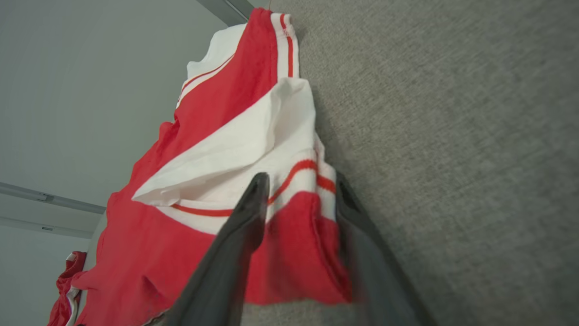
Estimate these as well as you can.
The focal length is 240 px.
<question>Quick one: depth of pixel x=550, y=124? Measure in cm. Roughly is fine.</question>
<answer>About 6 cm from the camera.</answer>
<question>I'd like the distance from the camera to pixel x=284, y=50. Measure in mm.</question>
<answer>Close to 159 mm.</answer>
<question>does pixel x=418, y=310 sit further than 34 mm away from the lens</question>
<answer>Yes.</answer>
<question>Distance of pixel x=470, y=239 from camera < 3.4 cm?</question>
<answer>No.</answer>
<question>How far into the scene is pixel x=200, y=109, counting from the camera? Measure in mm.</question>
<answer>The camera is 213 mm from pixel x=200, y=109.</answer>
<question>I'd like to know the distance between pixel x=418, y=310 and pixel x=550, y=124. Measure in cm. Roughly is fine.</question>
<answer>approx 6 cm</answer>
